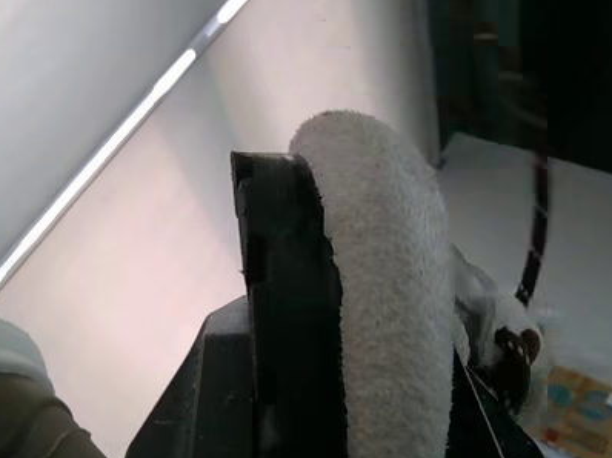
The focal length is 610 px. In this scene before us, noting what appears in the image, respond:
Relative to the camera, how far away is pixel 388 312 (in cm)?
6.1

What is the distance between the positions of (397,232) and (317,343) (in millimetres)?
15

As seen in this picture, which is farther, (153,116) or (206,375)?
(153,116)

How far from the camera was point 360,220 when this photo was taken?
6.7 centimetres

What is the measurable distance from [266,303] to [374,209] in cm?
1.6

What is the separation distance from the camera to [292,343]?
2.58 inches

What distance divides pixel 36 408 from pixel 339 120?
5.87 inches

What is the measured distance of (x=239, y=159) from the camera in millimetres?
88

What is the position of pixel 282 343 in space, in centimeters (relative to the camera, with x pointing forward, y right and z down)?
(6.6, -0.3, 1.2)

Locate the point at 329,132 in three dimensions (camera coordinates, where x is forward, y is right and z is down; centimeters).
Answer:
(8.1, 0.3, -1.3)

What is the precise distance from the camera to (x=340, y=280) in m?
0.066

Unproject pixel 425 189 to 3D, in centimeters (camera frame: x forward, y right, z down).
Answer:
(7.2, 1.4, -0.4)

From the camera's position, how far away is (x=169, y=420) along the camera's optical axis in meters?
0.066

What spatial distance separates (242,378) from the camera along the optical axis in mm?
67

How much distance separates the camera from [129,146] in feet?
3.991

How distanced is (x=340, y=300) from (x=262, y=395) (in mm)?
13

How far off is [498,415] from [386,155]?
0.032 m

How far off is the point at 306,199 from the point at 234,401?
0.089 feet

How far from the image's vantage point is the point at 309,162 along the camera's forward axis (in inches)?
3.16
